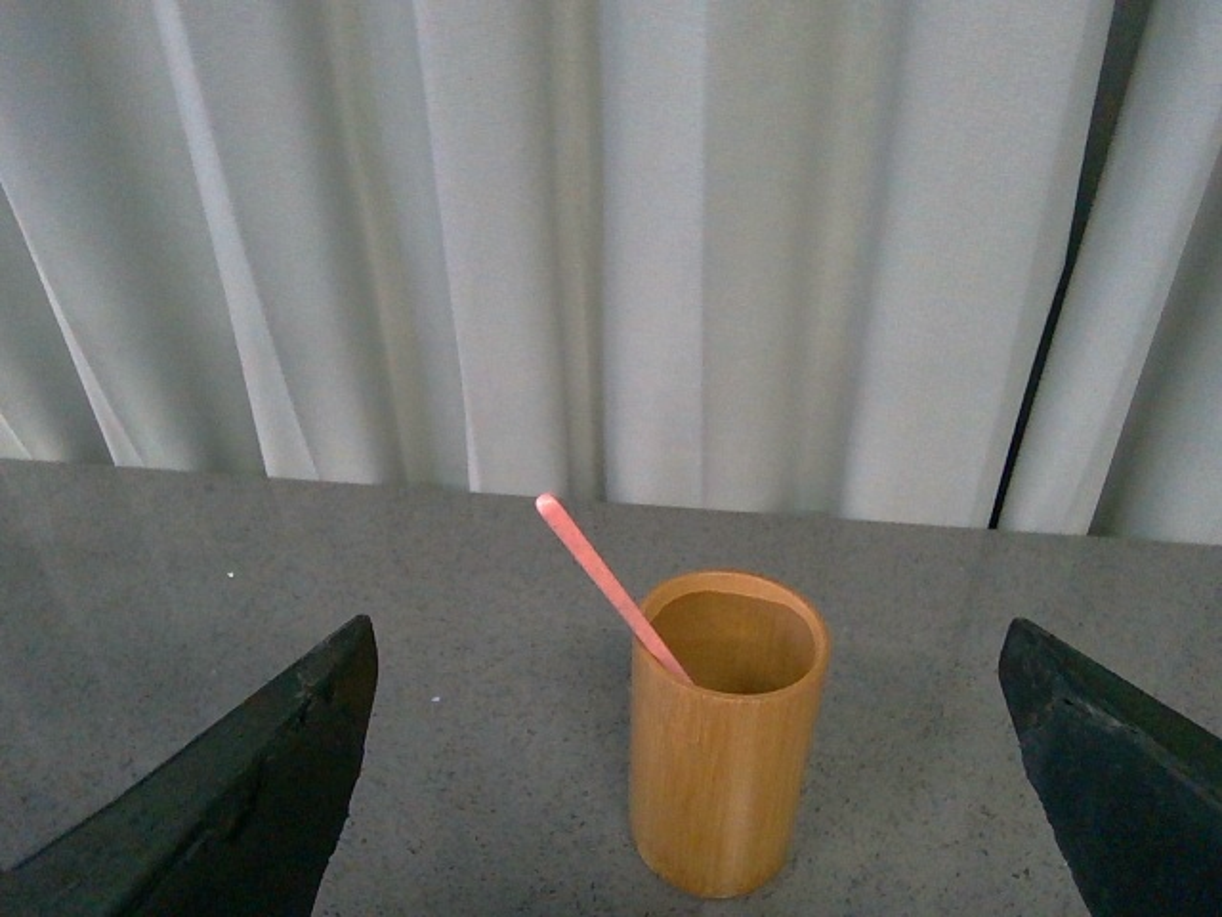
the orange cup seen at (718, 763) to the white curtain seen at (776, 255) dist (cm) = 35.6
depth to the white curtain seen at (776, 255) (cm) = 52.7
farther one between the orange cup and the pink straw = orange cup
